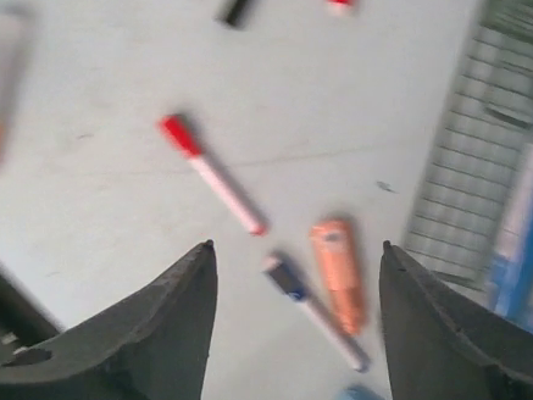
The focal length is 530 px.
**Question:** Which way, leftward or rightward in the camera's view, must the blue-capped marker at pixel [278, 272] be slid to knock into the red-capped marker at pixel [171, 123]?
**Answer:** leftward

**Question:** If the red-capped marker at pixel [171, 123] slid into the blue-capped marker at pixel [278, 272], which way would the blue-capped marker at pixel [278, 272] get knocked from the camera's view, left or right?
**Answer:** right

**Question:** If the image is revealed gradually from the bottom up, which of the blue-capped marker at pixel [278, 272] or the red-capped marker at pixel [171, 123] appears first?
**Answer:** the blue-capped marker

